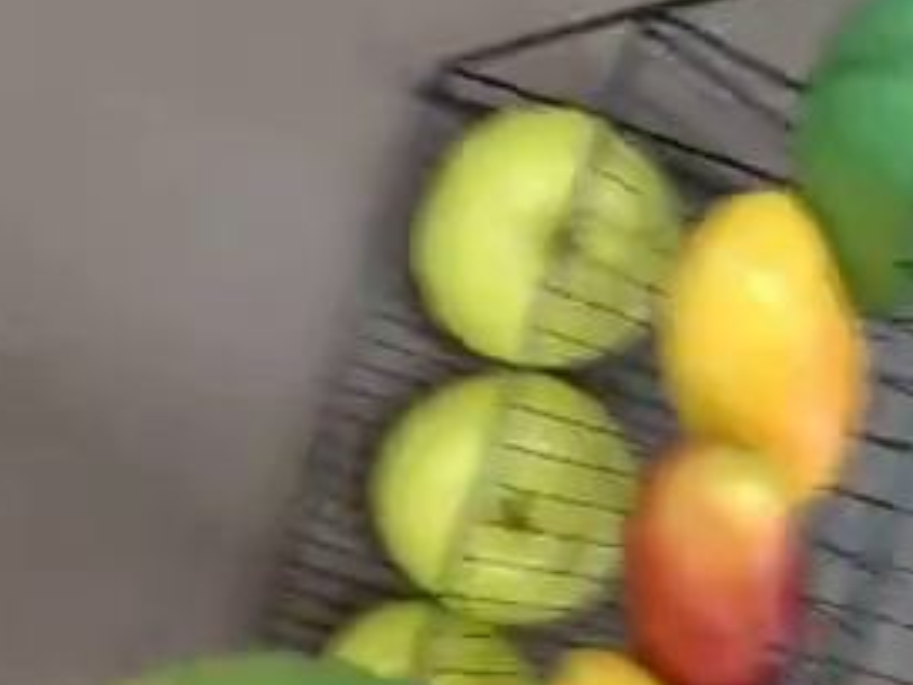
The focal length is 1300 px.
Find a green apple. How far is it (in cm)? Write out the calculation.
Location: (545, 226)
Edges: (500, 357), (591, 115)
Apparent size = √((591 - 500)² + (357 - 115)²) = 259 px
Real size ≈ 10.6 cm
Distance = focal length · real size / apparent size = 1300 · 10.6 / 259 = 53.2 cm
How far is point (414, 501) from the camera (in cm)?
55.1
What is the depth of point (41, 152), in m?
0.604
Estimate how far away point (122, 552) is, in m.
0.629
